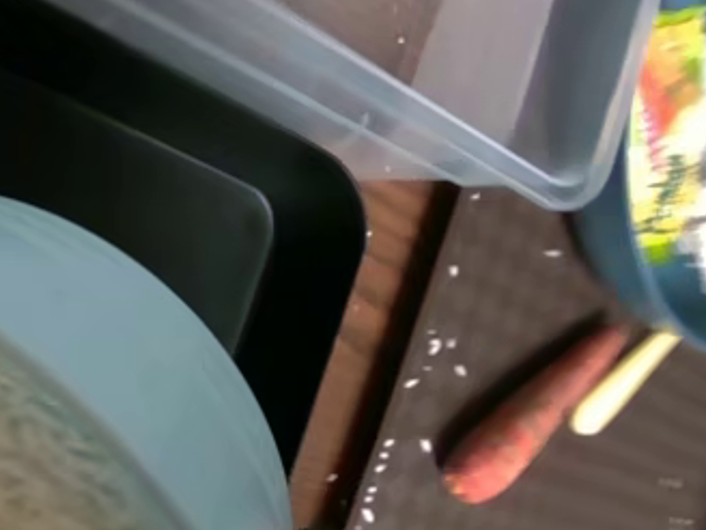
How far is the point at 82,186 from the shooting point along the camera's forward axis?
0.21 m

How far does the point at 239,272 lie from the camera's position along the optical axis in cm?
24.3

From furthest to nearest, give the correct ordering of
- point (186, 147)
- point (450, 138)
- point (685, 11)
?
point (685, 11)
point (186, 147)
point (450, 138)

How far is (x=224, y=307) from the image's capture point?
0.787ft

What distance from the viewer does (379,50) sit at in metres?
0.28

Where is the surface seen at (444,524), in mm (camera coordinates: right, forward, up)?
(41, 313, -117)

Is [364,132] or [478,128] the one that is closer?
[364,132]

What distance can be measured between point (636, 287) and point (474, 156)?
6.94 inches

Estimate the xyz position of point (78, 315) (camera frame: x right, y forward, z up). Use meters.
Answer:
(-0.032, 0.079, -0.006)

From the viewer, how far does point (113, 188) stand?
0.701 ft

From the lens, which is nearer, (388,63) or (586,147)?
(586,147)

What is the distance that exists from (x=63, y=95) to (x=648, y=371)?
33.9 cm

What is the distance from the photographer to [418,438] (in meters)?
0.30

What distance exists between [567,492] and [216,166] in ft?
0.83

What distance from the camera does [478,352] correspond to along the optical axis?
319 mm

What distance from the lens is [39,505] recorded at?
0.10 meters

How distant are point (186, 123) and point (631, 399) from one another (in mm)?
296

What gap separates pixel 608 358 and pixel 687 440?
12.8cm

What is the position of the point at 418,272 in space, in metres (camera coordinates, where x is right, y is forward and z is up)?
(0.026, 0.296, -0.003)

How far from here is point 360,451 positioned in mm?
284

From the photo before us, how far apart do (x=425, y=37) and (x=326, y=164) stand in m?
0.09

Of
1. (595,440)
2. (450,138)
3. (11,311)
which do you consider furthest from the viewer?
(595,440)

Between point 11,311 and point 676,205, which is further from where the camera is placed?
point 676,205
